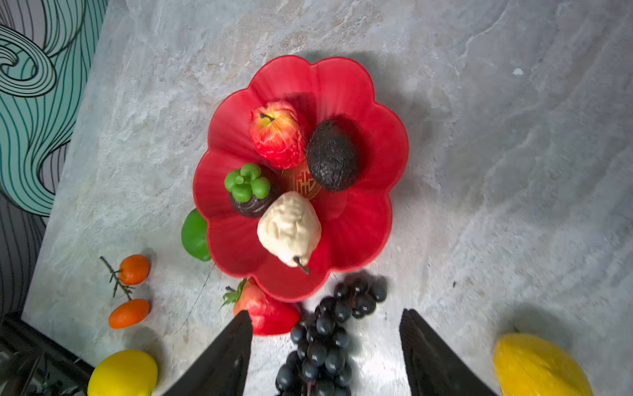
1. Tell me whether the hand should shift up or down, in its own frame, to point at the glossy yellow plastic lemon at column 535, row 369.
down
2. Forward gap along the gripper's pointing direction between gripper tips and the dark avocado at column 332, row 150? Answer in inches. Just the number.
6.0
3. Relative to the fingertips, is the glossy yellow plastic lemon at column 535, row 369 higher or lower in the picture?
lower
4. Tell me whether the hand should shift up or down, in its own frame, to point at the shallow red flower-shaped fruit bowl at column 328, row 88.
up
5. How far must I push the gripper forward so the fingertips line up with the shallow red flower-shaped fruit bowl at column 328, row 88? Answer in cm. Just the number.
22.1
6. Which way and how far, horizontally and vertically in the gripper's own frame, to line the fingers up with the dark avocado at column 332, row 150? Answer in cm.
right: 1.0, up: 2.5
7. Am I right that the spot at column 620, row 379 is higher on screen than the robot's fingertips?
no
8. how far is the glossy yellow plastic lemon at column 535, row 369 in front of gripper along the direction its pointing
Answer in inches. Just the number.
1.0
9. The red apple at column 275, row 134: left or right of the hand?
left
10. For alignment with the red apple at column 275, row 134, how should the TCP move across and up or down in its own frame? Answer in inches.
left: 1.9, up: 1.4
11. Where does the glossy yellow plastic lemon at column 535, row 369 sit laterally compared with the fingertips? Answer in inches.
right: 5.8
